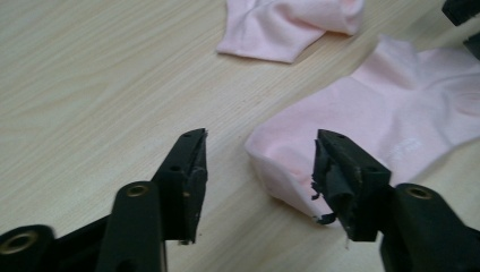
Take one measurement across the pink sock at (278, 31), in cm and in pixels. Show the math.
Real size ≈ 10.5 cm
Edge pixels: (225, 31), (357, 31)
Size in pixels = 357 − 225 = 132 px
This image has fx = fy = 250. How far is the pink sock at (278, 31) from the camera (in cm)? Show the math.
Depth = focal length × real size / size in pixels = 250 × 10.5 / 132 = 19.9 cm
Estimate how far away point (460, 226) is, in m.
0.06
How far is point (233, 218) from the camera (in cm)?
14.6
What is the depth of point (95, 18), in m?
0.23
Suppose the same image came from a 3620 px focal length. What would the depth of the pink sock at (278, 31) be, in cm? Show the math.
Depth = focal length × real size / size in pixels = 3620 × 10.5 / 132 = 288.0 cm
